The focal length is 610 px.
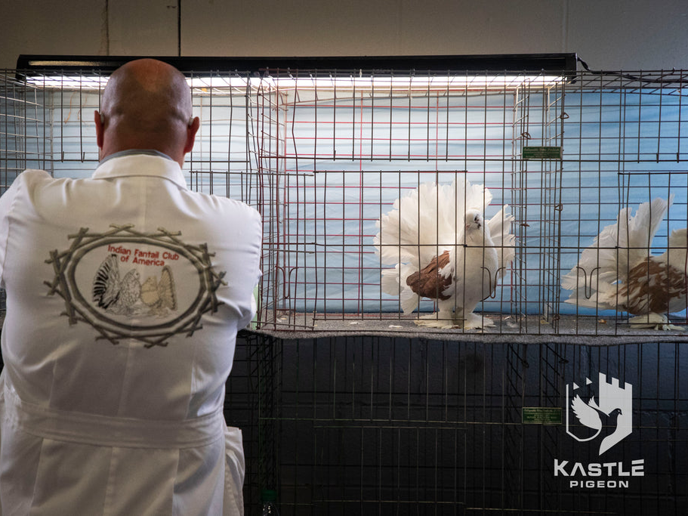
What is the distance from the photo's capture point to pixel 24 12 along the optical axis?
2.65m

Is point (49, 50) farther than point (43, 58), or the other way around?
point (49, 50)

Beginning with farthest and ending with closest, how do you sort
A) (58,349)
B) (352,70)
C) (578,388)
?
(578,388), (352,70), (58,349)

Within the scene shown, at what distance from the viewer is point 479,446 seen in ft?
8.60

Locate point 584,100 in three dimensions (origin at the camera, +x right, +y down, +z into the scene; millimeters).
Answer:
(1038, -680, 2620)

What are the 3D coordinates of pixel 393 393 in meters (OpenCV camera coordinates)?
(0.21, 0.58, 2.61)

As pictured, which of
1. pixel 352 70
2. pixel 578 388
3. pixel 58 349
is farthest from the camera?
pixel 578 388

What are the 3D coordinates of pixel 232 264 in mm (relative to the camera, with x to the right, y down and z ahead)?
(-213, 13, 1157)

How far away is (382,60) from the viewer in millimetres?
2143

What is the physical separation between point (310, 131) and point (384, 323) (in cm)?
92

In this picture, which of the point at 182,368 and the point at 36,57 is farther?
the point at 36,57

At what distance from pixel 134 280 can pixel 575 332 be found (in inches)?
59.4

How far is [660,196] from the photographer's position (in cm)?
260

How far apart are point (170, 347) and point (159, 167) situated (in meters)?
0.34

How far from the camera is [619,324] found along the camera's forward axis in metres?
2.26

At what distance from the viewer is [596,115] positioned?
260 centimetres

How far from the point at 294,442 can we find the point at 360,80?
1.54 m

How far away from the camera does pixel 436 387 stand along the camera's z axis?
2.65 m

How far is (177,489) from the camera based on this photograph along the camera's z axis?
1.14 metres

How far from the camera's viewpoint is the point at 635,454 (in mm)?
2570

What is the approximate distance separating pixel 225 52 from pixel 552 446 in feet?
7.13

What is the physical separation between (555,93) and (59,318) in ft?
6.60

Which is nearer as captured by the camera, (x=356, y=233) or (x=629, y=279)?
(x=629, y=279)
